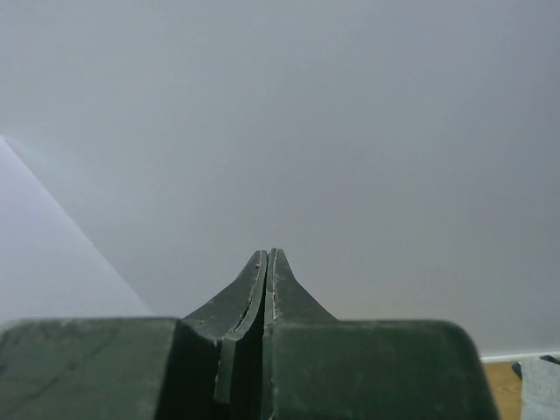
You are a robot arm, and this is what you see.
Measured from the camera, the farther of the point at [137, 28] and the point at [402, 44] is the point at [137, 28].
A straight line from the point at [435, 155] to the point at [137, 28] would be 0.534 metres long.
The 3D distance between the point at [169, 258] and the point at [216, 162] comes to 0.323 metres.
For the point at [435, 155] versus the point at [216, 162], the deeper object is the point at [216, 162].
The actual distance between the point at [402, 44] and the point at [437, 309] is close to 0.524 metres.
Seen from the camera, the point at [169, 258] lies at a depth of 0.868 metres.
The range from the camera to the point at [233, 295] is 0.093 metres.
